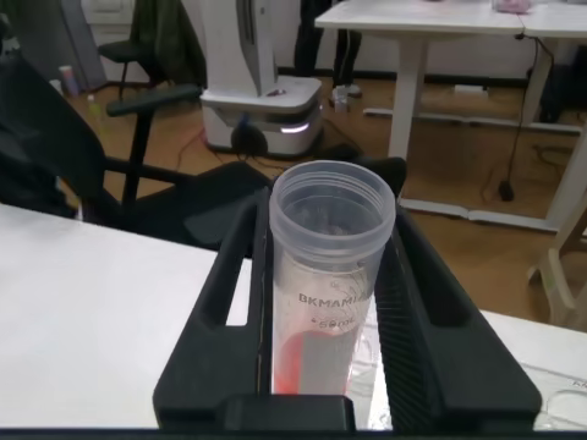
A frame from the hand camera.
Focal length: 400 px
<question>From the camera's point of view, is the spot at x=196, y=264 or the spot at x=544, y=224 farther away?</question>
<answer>spot at x=544, y=224</answer>
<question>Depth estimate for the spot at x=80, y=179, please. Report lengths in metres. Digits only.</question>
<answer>0.45</answer>
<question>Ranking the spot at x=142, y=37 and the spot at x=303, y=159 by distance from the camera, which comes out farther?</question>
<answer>spot at x=142, y=37</answer>
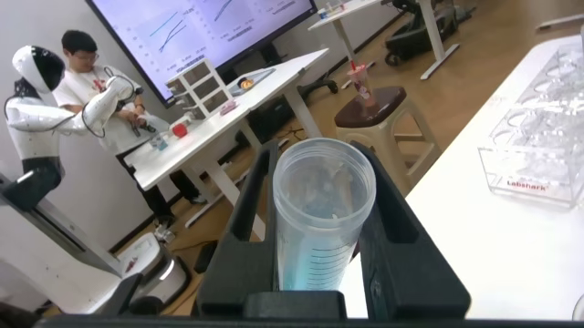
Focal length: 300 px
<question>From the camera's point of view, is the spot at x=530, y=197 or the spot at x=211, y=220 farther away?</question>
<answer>spot at x=211, y=220</answer>
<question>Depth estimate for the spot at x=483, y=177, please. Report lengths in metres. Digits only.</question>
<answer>0.39</answer>
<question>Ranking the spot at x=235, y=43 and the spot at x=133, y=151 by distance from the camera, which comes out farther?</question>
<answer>spot at x=235, y=43</answer>
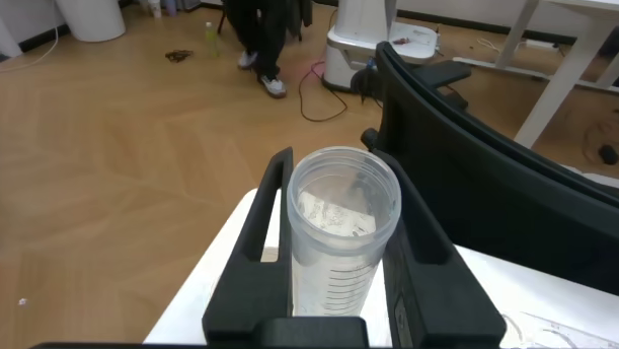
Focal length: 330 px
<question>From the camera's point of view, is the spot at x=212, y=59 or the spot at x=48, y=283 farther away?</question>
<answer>spot at x=212, y=59</answer>
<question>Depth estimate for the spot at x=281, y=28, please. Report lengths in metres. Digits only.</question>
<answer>1.64</answer>
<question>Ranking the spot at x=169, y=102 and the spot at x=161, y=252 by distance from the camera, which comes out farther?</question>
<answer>spot at x=169, y=102</answer>
